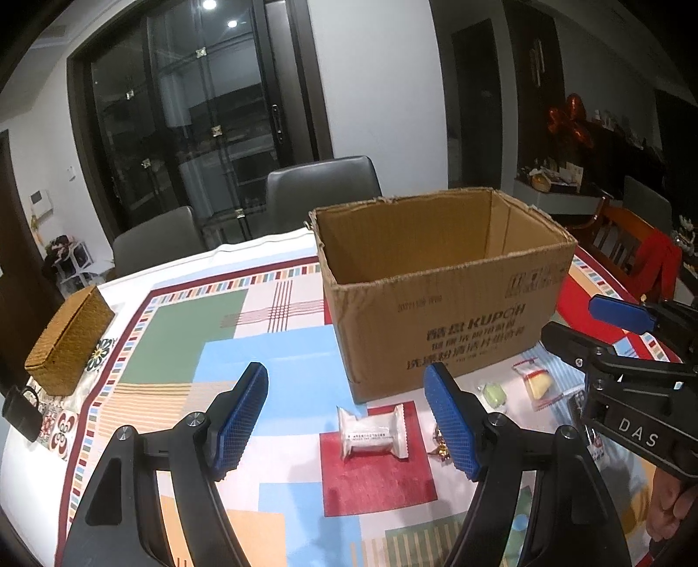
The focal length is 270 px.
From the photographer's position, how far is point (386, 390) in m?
0.242

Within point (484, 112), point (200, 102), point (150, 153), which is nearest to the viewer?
point (200, 102)

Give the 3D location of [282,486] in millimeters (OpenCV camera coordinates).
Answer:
(-57, 170, 192)

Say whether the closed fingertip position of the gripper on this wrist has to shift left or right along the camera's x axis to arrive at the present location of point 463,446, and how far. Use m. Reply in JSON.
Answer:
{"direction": "right", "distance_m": 0.038}

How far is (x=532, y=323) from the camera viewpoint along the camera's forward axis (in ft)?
0.737

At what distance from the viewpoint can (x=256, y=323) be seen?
1.231ft

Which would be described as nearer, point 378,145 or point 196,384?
point 196,384

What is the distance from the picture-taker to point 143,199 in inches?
50.42

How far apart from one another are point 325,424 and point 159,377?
259 mm

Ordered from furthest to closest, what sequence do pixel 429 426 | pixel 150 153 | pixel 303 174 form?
pixel 150 153, pixel 303 174, pixel 429 426

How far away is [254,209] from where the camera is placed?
1416mm

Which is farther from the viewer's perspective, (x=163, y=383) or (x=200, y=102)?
(x=200, y=102)

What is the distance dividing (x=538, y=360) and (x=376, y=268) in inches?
8.99

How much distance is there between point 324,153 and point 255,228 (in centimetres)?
61.3

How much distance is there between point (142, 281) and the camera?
57.6 centimetres

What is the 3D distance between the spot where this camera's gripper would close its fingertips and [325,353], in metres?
0.189

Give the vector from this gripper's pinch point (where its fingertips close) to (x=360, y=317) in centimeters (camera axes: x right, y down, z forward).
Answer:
(1.0, -2.1, 4.5)

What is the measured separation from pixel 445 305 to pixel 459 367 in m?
0.097

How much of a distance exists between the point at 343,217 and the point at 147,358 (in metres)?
0.375

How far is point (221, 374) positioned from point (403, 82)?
52.64 inches

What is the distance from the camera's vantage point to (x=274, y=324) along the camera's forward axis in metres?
0.367

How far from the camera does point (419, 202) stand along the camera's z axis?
27.9 cm

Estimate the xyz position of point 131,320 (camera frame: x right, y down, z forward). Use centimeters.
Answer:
(-45.4, 5.0, 43.5)

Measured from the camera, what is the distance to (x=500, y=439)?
0.064 meters

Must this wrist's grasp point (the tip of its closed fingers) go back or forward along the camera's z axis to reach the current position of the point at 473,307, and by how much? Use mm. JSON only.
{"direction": "forward", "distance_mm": 58}

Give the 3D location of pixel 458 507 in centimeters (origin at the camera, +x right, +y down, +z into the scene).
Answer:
(9.3, 17.4, 15.5)
